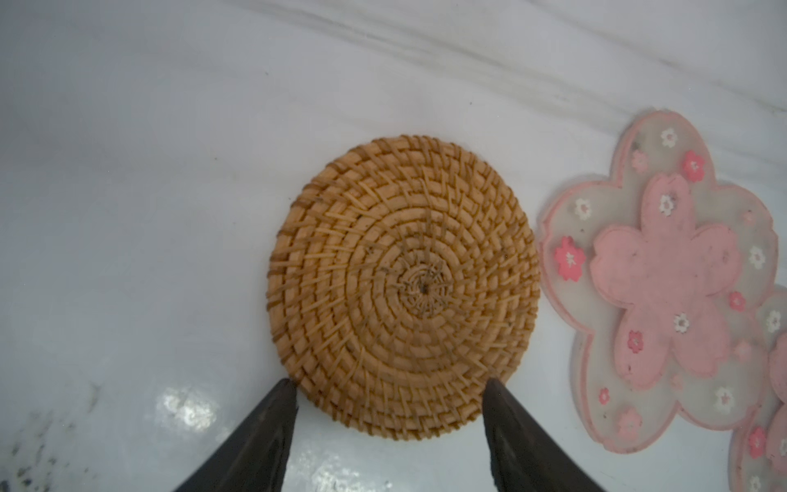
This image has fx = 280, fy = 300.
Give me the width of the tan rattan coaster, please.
I'd say 10.8 centimeters.
